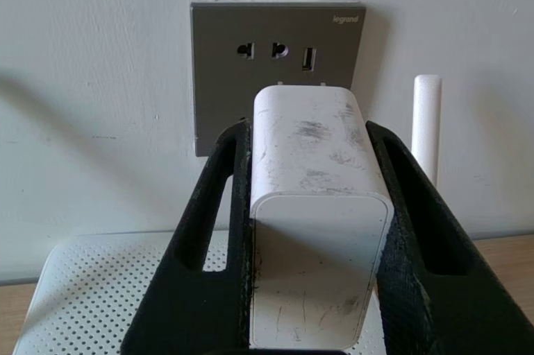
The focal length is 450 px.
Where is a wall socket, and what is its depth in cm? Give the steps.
Location: (263, 44)
Edge pixels: (193, 79), (352, 79)
Size in the image = 352 - 193 = 159 px
Actual size: about 8.5 cm
Depth = focal length * actual size / size in the image = 450 * 8.5 / 159 = 24.1 cm
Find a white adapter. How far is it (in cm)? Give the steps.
Location: (321, 210)
Edge pixels: (252, 217), (391, 217)
Size in the image = 391 - 252 = 139 px
Actual size: about 3.0 cm
Depth = focal length * actual size / size in the image = 450 * 3.0 / 139 = 9.7 cm
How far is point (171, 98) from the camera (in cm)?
24.5
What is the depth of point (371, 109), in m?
0.266
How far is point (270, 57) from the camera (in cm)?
22.9
